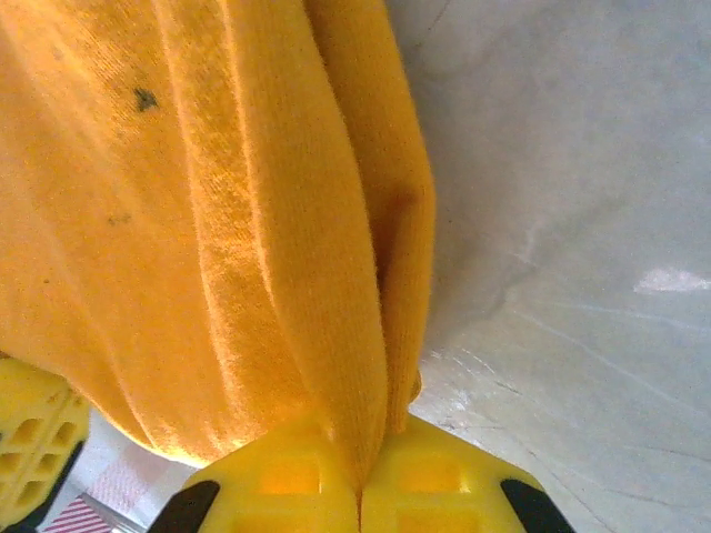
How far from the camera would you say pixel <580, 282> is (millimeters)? 69
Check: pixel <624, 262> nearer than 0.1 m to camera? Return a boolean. true
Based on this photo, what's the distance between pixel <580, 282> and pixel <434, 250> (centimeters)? 2.4
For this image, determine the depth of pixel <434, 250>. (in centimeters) 7.9
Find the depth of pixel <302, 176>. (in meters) 0.065
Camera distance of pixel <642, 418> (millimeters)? 77
